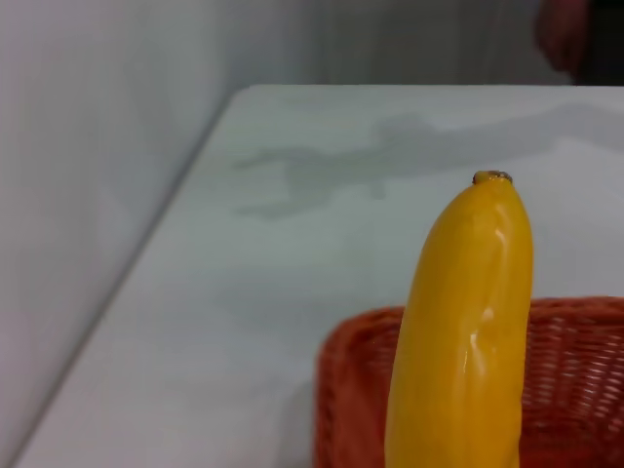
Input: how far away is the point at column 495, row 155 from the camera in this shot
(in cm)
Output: 62.9 cm
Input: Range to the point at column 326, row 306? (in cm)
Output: 49.0 cm
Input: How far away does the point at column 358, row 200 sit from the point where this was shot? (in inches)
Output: 23.3 in
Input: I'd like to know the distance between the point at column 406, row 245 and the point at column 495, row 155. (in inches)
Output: 6.7 in
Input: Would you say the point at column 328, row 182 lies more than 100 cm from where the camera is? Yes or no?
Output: No
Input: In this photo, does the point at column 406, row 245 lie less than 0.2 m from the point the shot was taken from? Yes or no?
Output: No
